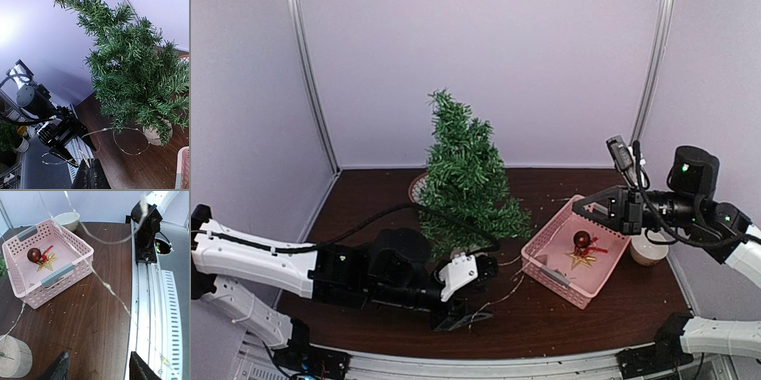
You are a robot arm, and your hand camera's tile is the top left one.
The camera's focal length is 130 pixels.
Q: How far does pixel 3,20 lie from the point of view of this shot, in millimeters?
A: about 548 millimeters
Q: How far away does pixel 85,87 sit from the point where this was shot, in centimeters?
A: about 87.8 centimeters
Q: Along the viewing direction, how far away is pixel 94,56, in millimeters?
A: about 212 millimeters
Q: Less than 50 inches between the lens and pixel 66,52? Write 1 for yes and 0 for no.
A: 1
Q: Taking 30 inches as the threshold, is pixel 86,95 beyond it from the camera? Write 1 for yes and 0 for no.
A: 1
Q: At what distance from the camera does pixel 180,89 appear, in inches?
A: about 9.4 inches
